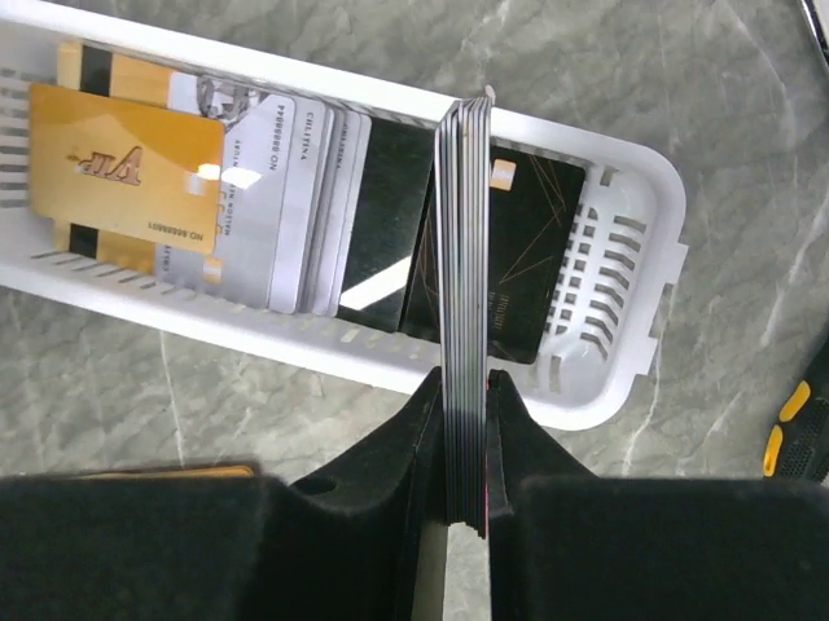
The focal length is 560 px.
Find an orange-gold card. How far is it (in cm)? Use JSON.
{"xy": [124, 155], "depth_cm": 22.7}
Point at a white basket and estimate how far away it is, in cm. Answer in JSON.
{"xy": [3, 35], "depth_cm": 20.3}
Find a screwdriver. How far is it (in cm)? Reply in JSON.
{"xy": [811, 426], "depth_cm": 22.6}
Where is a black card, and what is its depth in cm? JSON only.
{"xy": [536, 184], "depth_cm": 22.7}
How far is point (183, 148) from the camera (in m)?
0.224
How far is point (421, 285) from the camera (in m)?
0.239
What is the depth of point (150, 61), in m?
0.218
